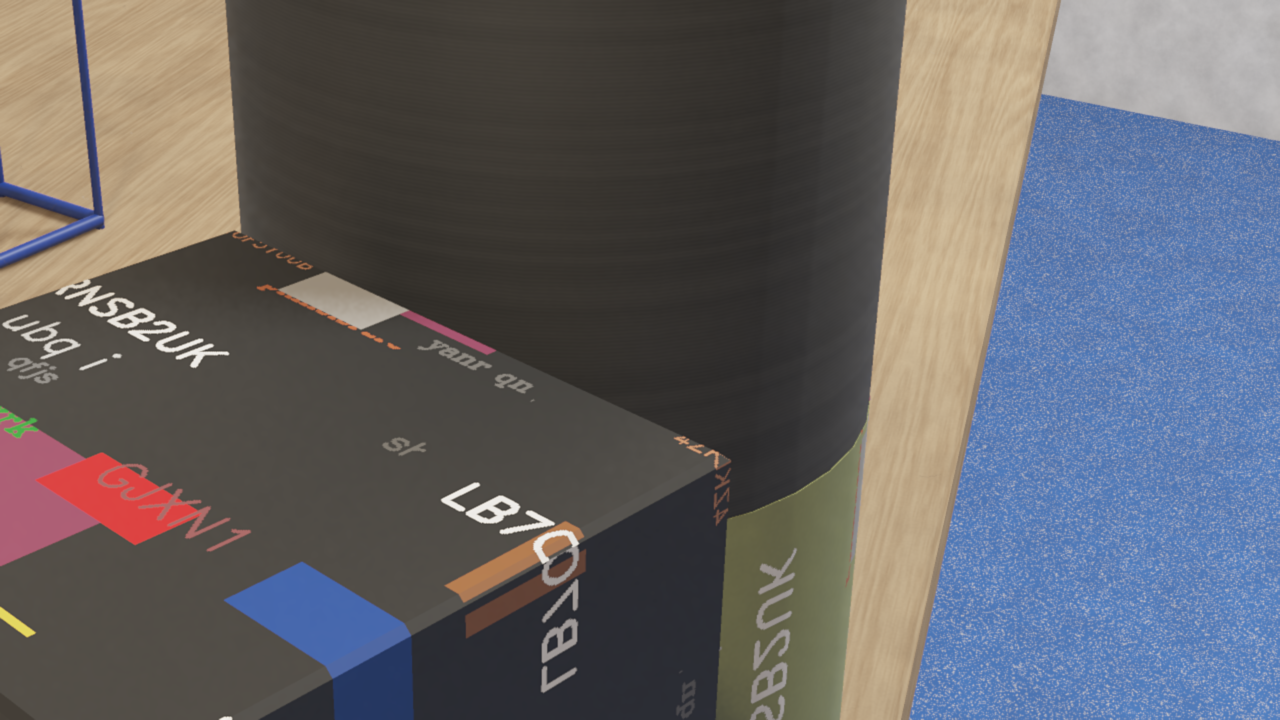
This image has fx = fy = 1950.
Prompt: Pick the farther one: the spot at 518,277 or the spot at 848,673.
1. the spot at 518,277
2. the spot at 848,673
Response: 2. the spot at 848,673

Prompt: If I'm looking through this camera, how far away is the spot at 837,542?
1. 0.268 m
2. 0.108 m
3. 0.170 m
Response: 1. 0.268 m

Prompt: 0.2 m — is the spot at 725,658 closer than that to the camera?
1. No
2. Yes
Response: 1. No

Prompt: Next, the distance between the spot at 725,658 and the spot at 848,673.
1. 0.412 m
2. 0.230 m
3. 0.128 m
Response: 2. 0.230 m

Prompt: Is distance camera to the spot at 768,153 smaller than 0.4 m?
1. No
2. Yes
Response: 2. Yes

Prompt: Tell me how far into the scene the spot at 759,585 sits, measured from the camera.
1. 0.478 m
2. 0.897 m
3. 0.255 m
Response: 3. 0.255 m

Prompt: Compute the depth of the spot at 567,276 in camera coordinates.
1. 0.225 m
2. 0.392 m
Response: 1. 0.225 m

